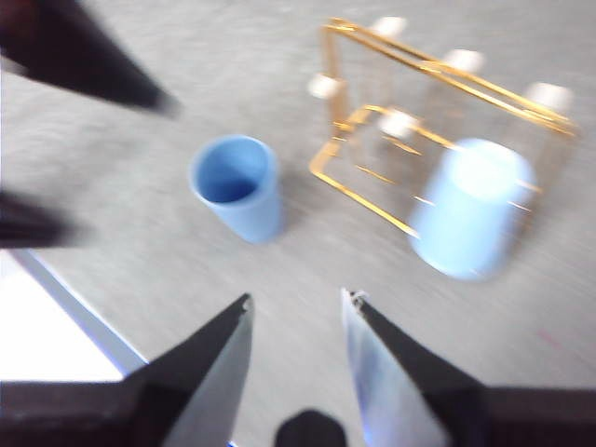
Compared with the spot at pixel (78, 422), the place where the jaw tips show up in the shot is higher.
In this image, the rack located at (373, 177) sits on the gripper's right.
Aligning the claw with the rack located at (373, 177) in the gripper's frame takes 3.3in right and 2.4in down.
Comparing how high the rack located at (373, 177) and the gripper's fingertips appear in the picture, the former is higher.
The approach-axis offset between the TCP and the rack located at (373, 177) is 14.7in.
